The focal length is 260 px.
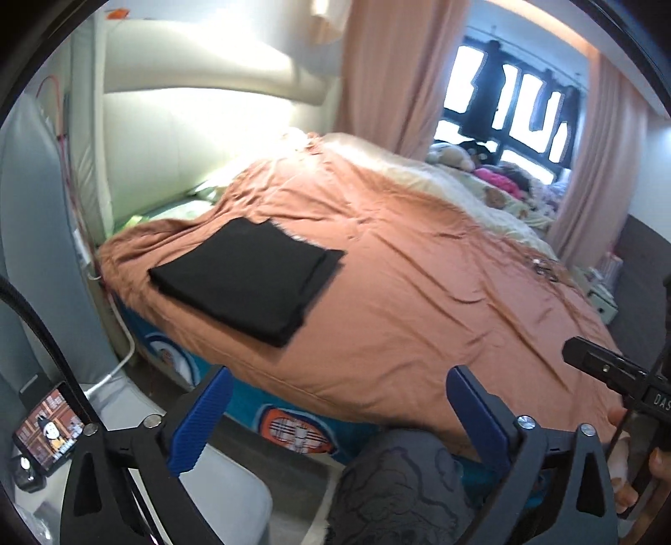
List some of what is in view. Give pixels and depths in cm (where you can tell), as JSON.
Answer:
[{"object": "lit screen", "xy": [46, 436]}, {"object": "black garment", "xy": [248, 277], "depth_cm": 41.7}, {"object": "orange bedspread", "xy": [420, 294], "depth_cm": 55.5}]

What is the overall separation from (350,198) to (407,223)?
23.6 cm

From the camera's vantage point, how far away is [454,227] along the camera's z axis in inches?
39.60

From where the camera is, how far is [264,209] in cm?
69.5

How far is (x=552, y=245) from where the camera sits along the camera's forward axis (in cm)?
137.0

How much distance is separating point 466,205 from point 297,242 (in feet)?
3.259

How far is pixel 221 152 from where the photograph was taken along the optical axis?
0.752 m

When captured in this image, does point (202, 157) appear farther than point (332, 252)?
Yes

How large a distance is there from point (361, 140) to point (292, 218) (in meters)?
0.984

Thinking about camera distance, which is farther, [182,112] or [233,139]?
[233,139]

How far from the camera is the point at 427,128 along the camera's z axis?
1.389 m

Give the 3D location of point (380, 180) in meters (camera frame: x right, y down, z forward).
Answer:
(0.196, -0.495, 1.088)

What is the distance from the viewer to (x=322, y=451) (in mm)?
416

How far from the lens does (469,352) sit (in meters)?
0.425

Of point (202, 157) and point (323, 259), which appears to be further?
point (202, 157)

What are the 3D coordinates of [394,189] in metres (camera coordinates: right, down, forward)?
(0.261, -0.452, 1.088)

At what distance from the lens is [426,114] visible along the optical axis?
1318 millimetres

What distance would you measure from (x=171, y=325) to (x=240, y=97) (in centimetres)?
89.6
